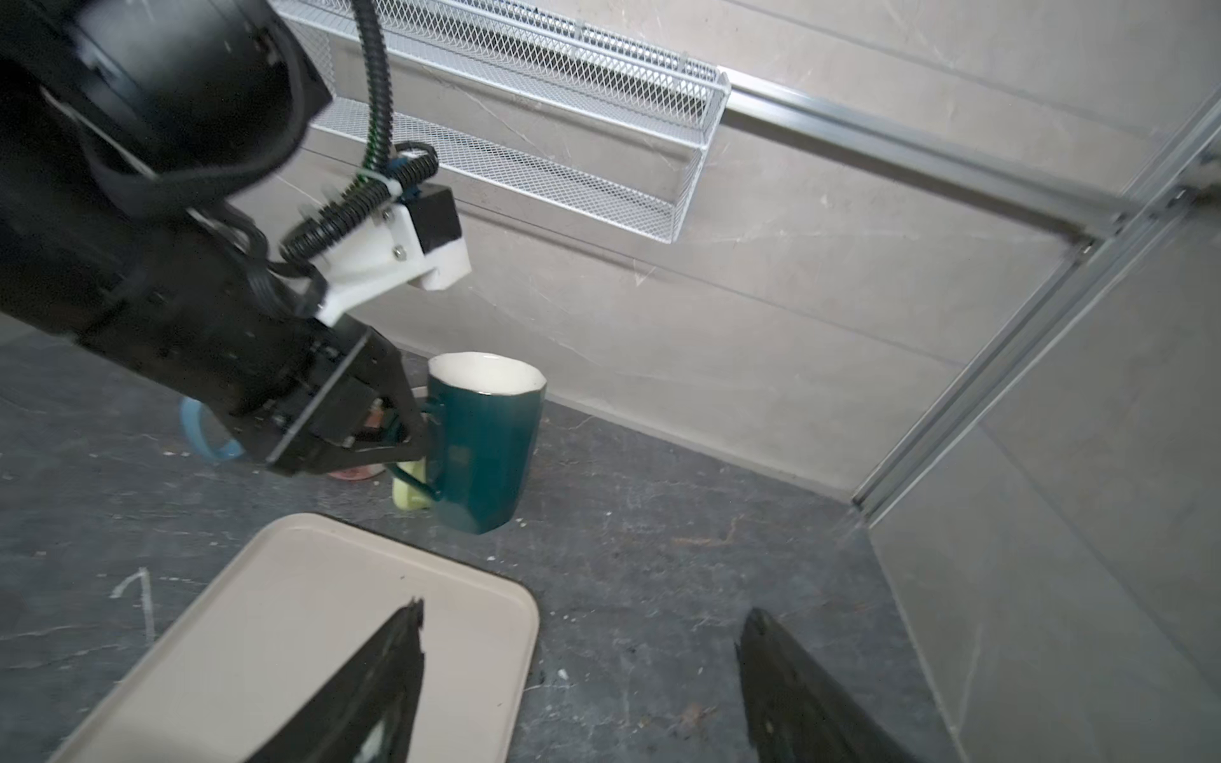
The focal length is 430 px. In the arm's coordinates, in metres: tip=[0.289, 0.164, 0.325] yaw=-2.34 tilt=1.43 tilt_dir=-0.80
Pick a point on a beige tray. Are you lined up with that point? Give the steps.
Beige tray: at (297, 627)
Spot straight below the gripper: below the image
Gap right in the image ≈ -0.170 m
Gap up in the image ≈ 0.130 m
Image right, in the arm's axes = (cos(yaw), sin(yaw)) = (cos(-2.34), sin(-2.34)) = (-0.696, -0.718)
Image up, in the arm's axes = (-sin(yaw), cos(yaw)) = (0.718, -0.696)
Move = gap right × image right + gap up × image up = -0.170 × (-0.696, -0.718) + 0.130 × (0.718, -0.696) = (0.212, 0.032) m
New position = tip + move = (0.289, 0.164) + (0.212, 0.032) = (0.501, 0.196) m
Distance to move = √(0.212² + 0.032²) = 0.214 m
Lined up (within 0.02 m)? 0.214 ≥ 0.02, so no
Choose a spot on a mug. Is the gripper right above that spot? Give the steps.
Mug: at (484, 443)
Spot straight below the gripper: below the image
Gap right in the image ≈ -0.044 m
Gap up in the image ≈ 0.158 m
Image right, in the arm's axes = (cos(yaw), sin(yaw)) = (cos(-2.34), sin(-2.34)) = (-0.696, -0.718)
Image up, in the arm's axes = (-sin(yaw), cos(yaw)) = (0.718, -0.696)
Move = gap right × image right + gap up × image up = -0.044 × (-0.696, -0.718) + 0.158 × (0.718, -0.696) = (0.144, -0.078) m
New position = tip + move = (0.289, 0.164) + (0.144, -0.078) = (0.433, 0.086) m
Distance to move = √(0.144² + (-0.078)²) = 0.164 m
Lined up (within 0.02 m)? 0.164 ≥ 0.02, so no
